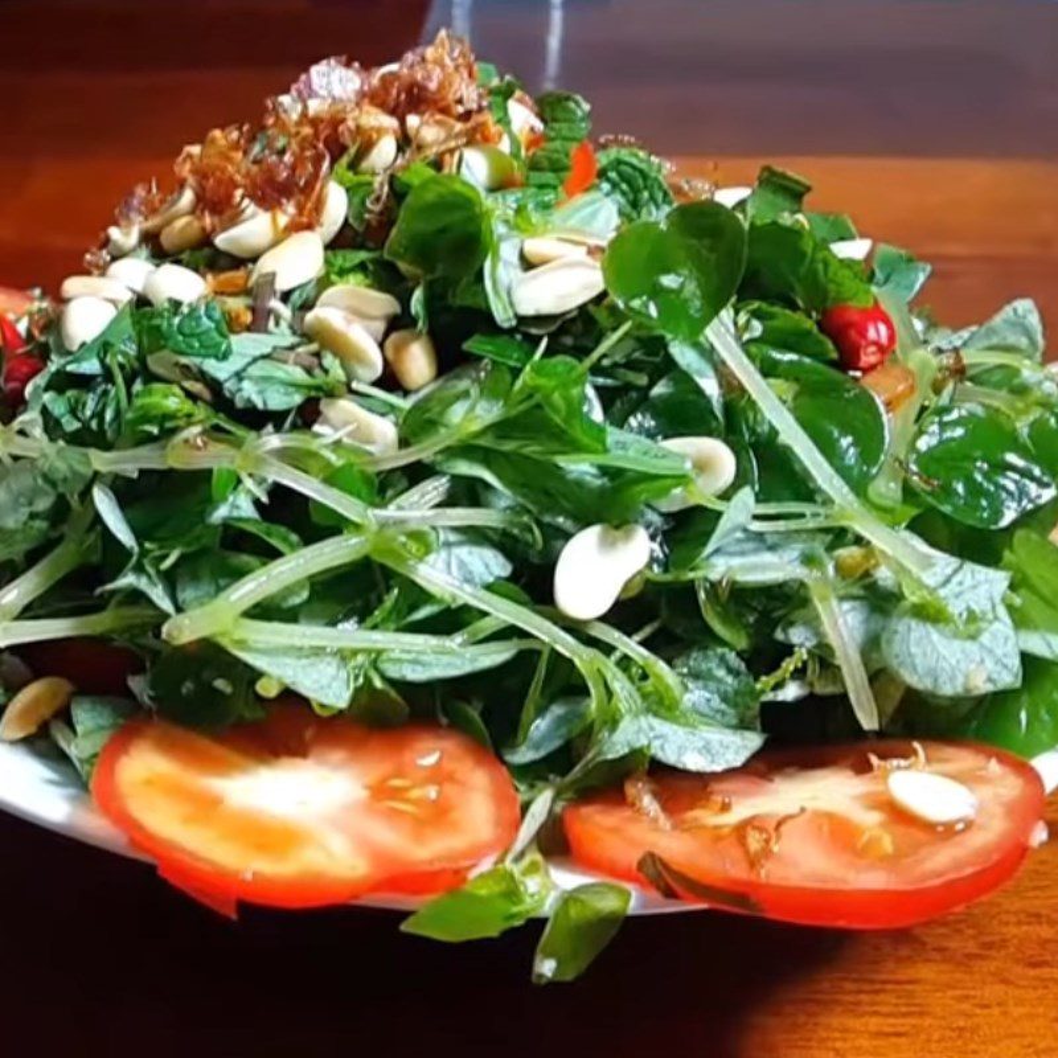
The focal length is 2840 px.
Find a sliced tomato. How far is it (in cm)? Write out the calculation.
Position in the image: (817, 833)
Opposite edges: (571, 841), (1036, 825)
Size in pixels = √((1036 - 571)² + (841 - 825)²) = 465 px
Actual size ≈ 6.4 cm
Distance from the camera = focal length × actual size / size in pixels = 2840 × 6.4 / 465 = 39.1 cm
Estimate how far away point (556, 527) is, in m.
0.422
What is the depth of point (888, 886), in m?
0.381
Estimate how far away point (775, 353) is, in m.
0.441
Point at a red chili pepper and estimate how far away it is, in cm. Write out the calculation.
Position in the image: (860, 335)
Opposite edges: (823, 314), (890, 352)
Size in pixels = √((890 - 823)² + (352 - 314)²) = 77 px
Actual size ≈ 1.2 cm
Distance from the camera = focal length × actual size / size in pixels = 2840 × 1.2 / 77 = 44.3 cm
